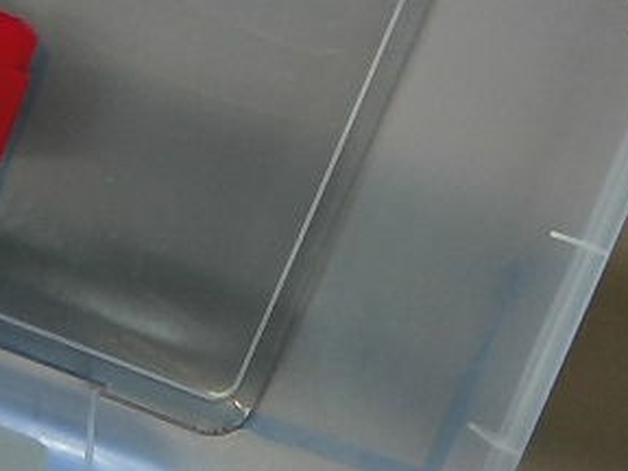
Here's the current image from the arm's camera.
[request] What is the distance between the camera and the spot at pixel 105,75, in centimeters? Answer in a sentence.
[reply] The spot at pixel 105,75 sits about 36.6 centimeters away.
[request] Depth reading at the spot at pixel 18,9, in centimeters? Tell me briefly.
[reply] 35.5 centimeters, roughly.
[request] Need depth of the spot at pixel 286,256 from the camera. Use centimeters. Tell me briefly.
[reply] Close to 39.5 centimeters.
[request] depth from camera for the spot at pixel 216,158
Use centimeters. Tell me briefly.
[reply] Approximately 38.2 centimeters.
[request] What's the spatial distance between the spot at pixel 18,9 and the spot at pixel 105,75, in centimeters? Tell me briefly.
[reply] approx 4.0 centimeters
